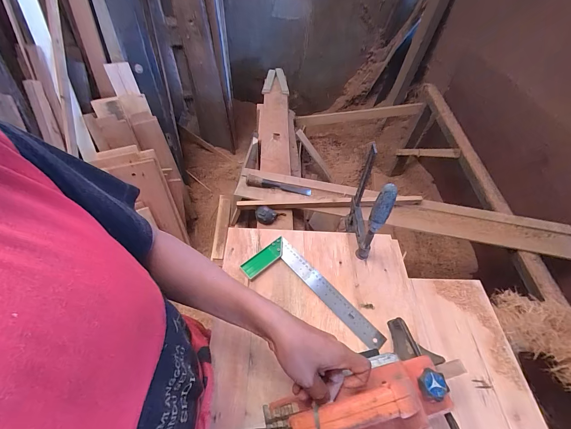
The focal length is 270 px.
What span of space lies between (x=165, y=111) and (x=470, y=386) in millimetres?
1765

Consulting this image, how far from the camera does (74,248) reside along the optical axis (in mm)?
198

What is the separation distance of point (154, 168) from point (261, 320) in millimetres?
1222

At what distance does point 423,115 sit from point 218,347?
2161 mm

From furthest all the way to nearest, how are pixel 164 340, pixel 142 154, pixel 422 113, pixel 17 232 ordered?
1. pixel 422 113
2. pixel 142 154
3. pixel 164 340
4. pixel 17 232

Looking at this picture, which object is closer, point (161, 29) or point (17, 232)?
point (17, 232)

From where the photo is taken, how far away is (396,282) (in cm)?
61.0

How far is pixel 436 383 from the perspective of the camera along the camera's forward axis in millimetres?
381

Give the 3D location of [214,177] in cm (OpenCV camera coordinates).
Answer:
(-54.7, -28.7, 210.6)

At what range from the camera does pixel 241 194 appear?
1.060m

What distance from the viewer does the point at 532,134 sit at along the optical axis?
1679 mm

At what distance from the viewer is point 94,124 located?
4.425ft

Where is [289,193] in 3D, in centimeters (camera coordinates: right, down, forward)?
(1.6, -8.3, 106.9)

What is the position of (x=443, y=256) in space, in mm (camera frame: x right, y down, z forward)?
(974, 258, 1679)

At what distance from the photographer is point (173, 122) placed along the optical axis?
1.668m

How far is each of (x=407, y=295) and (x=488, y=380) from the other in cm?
23.6

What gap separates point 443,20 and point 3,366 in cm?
296.5

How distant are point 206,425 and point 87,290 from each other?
32.5cm

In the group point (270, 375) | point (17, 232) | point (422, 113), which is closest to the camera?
point (17, 232)

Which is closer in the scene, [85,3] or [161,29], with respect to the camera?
[85,3]

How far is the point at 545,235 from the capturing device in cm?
103.6

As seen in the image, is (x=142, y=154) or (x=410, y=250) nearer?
(x=142, y=154)

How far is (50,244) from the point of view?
0.611 ft
